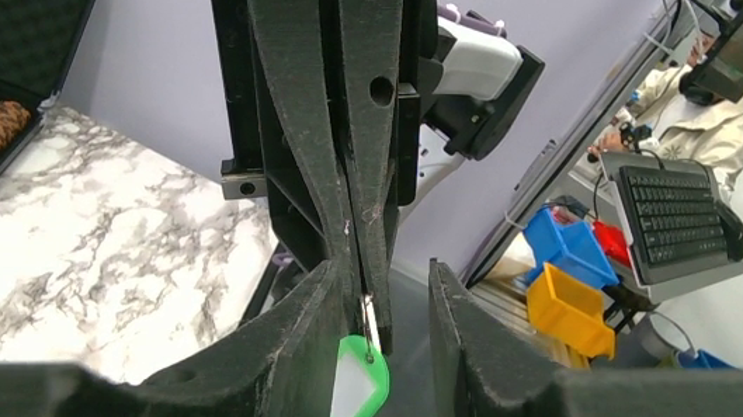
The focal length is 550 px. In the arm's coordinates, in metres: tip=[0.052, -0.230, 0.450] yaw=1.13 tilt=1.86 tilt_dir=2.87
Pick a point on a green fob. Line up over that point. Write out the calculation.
Green fob: at (353, 389)
Where the gripper would land: (359, 312)
Offset right in the picture ≈ 0.006 m
Offset up in the picture ≈ -0.014 m
Picture right, in the arm's axes = (cos(yaw), sin(yaw)) = (cos(1.13), sin(1.13)) = (0.427, 0.904)
Picture up, in the arm's axes = (-sin(yaw), cos(yaw)) = (-0.904, 0.427)
Move = offset right · picture right + offset up · picture up = 0.006 · (0.427, 0.904) + (-0.014) · (-0.904, 0.427) = (0.015, -0.001) m
Goal = tip + move = (0.052, -0.230) + (0.015, -0.001) = (0.067, -0.231) m
Distance to move = √(0.015² + (-0.001)²) = 0.015 m
Already lined up (within 0.02 m)? 0.015 < 0.02, so yes
